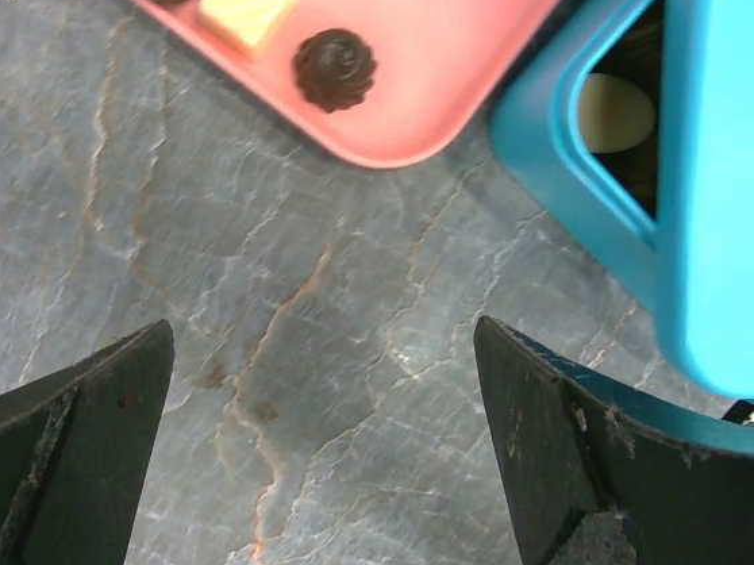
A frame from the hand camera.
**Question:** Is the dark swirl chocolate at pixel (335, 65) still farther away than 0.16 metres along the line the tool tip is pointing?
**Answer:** No

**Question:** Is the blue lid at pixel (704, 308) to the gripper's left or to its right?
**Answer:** Right

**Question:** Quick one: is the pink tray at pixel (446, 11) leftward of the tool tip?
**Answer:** No

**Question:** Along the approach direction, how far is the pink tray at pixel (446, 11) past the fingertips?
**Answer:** Approx. 11.5 centimetres

